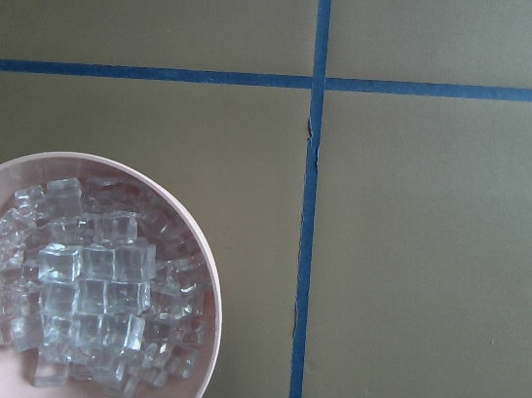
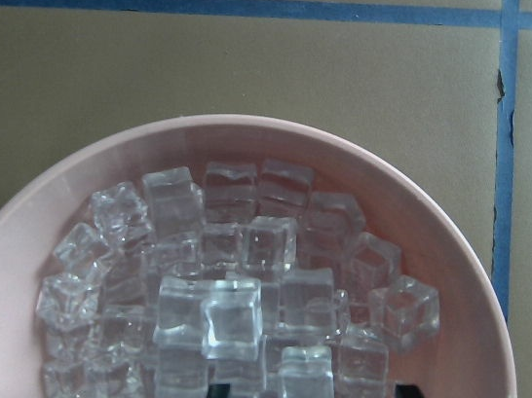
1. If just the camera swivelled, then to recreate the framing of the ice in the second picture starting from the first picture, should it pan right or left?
Left.
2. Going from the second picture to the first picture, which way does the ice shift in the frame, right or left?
Left.
